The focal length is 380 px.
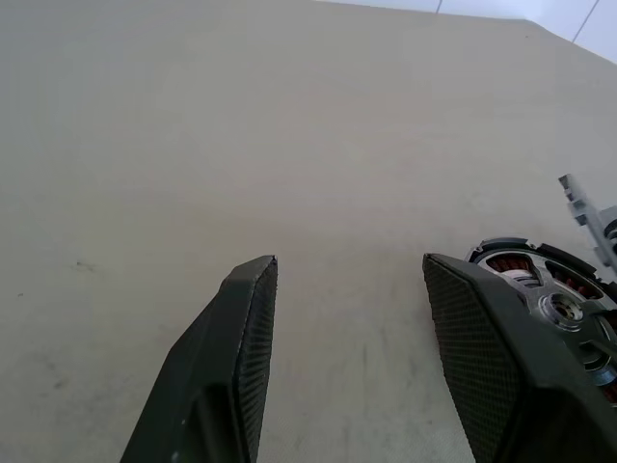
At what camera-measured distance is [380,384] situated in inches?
6.07

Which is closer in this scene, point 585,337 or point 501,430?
point 501,430

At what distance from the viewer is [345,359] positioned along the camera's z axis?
0.521 feet

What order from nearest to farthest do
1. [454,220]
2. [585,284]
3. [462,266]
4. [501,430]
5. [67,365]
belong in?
[501,430] → [462,266] → [67,365] → [585,284] → [454,220]

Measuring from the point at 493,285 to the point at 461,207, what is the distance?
186 millimetres

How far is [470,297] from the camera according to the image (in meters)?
0.074

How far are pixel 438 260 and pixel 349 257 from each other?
0.338ft

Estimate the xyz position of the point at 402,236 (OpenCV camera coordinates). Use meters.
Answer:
(0.052, 0.001, 0.216)

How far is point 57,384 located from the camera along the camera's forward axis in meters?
0.128

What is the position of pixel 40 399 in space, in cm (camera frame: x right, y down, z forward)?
(-9.1, 5.5, 12.5)

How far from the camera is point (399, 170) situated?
10.40 inches

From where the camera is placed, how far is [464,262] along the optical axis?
8.9cm

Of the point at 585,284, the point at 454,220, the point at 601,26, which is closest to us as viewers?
the point at 585,284

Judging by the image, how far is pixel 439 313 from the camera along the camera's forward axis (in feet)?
0.308

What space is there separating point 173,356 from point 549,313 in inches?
6.35

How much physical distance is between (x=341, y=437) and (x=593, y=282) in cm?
14.2

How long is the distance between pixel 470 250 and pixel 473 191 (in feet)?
0.238

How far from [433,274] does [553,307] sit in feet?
0.345

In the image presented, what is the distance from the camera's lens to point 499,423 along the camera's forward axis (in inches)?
2.48

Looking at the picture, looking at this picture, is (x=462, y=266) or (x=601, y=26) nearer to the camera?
(x=462, y=266)

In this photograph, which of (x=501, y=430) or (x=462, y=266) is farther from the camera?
(x=462, y=266)

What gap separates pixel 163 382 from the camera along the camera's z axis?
6.0 cm

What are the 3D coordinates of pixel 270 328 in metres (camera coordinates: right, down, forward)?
(-0.010, 0.022, 0.091)
